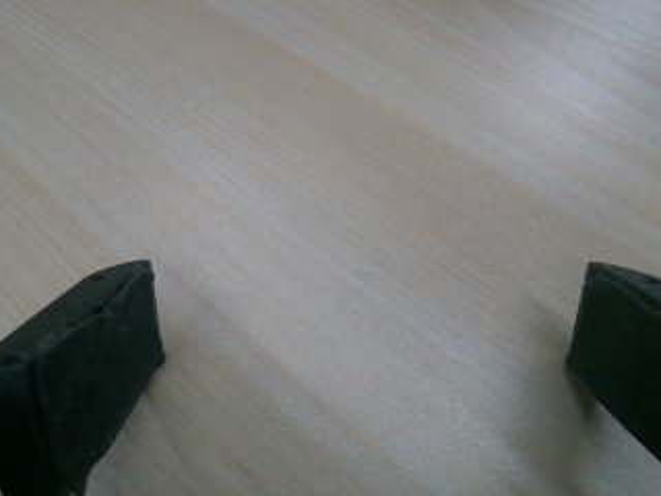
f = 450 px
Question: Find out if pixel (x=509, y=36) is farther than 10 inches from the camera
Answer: no

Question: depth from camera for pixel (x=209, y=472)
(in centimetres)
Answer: 8.7 centimetres

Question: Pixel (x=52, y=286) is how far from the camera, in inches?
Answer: 4.1 inches

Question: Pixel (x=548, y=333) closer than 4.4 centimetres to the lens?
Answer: no

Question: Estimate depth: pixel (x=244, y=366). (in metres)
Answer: 0.097 metres

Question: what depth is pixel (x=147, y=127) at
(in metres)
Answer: 0.127 metres

